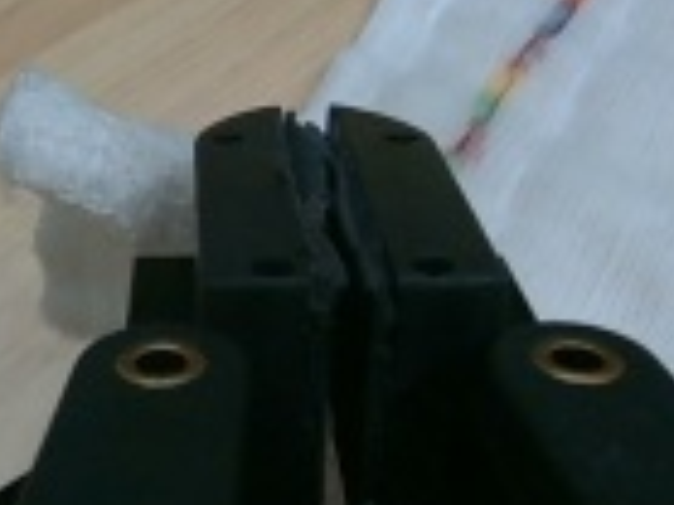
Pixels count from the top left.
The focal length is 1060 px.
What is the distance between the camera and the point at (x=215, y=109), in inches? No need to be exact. Roughly 8 inches.
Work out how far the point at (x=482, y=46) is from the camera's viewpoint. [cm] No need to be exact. Roughly 22 centimeters.
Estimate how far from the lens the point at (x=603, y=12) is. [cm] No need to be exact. Roughly 23 centimeters.
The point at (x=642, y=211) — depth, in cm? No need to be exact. Roughly 20 centimeters.
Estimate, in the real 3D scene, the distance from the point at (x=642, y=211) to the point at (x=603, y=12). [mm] Roughly 51 millimeters.
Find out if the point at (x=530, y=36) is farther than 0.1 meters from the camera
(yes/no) Yes.
